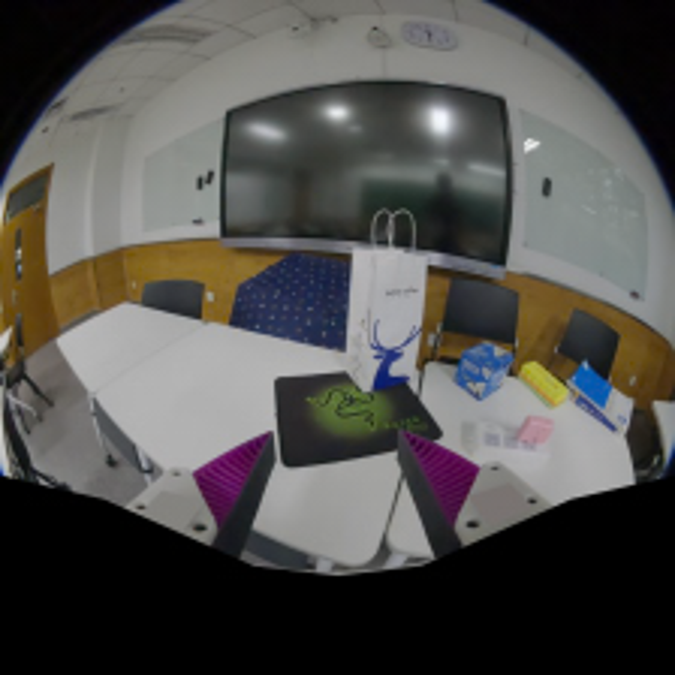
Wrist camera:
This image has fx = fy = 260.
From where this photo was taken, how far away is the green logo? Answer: I'd say 51.3 cm.
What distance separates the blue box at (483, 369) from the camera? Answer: About 51.2 cm.
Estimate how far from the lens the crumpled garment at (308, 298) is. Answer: I don't see the crumpled garment anywhere in the frame.
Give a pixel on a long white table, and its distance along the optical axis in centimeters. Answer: (167, 378), 55.2 cm
